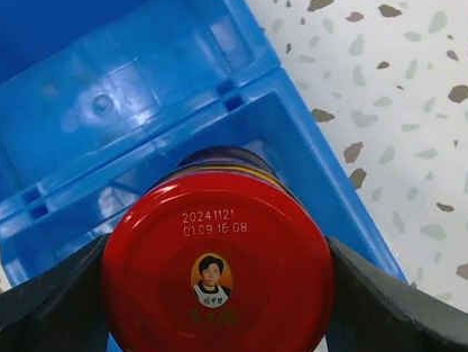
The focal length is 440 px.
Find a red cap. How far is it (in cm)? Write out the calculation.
Location: (217, 285)
Endpoints: (102, 283), (332, 283)
Size in the image = 332 - 102 = 230 px
Physical size ≈ 6.3 cm
Distance from the camera = focal length × physical size / size in the image = 440 × 6.3 / 230 = 12.1 cm
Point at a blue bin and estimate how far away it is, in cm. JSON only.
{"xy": [82, 51], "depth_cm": 38.4}
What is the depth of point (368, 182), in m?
0.36
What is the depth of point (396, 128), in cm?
36.6
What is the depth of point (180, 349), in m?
0.12
